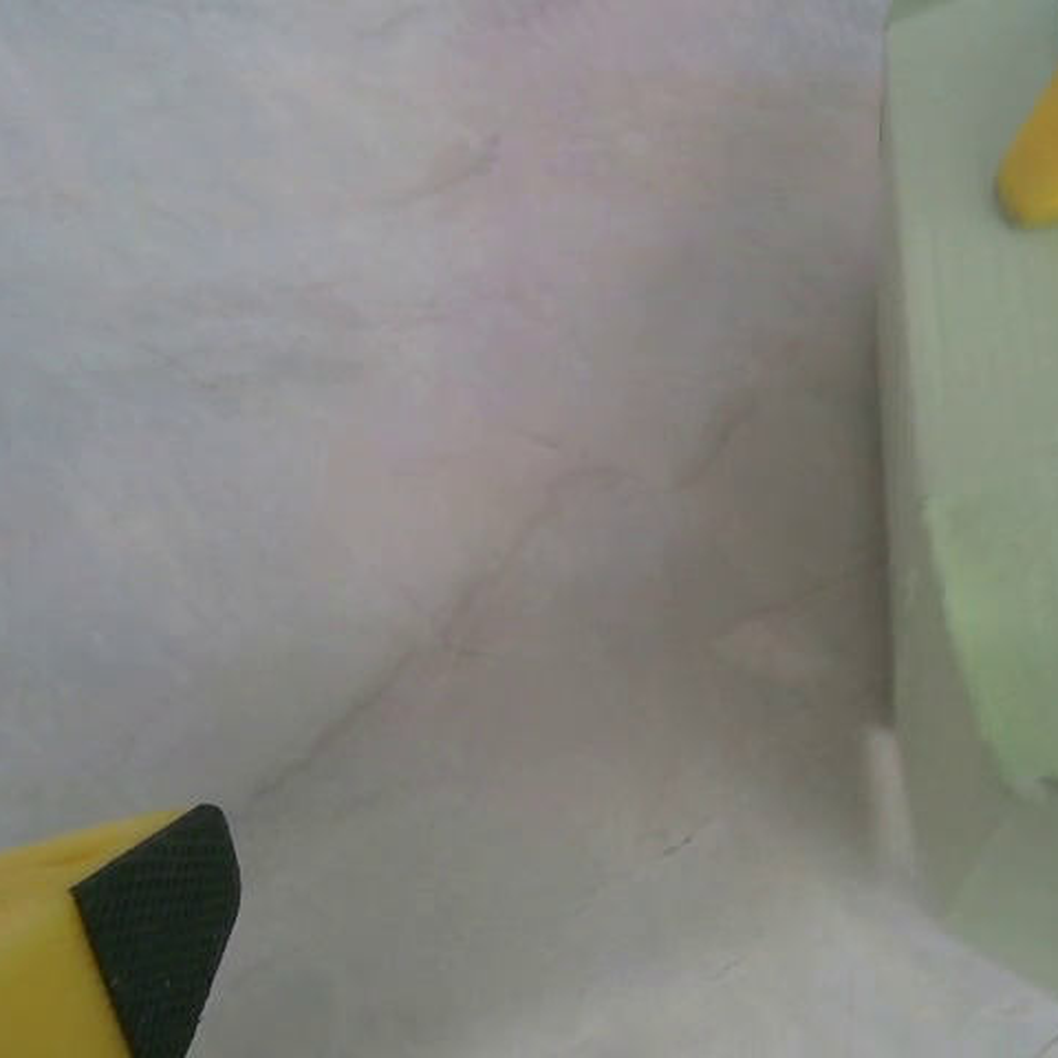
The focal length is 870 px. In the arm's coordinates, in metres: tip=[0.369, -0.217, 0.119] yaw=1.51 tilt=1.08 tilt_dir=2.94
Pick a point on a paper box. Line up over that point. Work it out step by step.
Paper box: pixel (1039, 554)
Going straight down, the gripper lands at: (522, 987)
Offset right in the image ≈ 0.060 m
Offset up in the image ≈ 0.048 m
Image right, in the arm's axes = (cos(yaw), sin(yaw)) = (cos(1.51), sin(1.51)) = (0.061, 0.998)
Image up, in the arm's axes = (-sin(yaw), cos(yaw)) = (-0.998, 0.061)
Move = offset right × image right + offset up × image up = 0.060 × (0.061, 0.998) + 0.048 × (-0.998, 0.061) = (-0.044, 0.063) m
New position = tip + move = (0.369, -0.217) + (-0.044, 0.063) = (0.325, -0.154) m
Length of the move = √((-0.044)² + 0.063²) = 0.077 m
Lined up to begin with (within 0.02 m)? 0.077 ≥ 0.02, so no
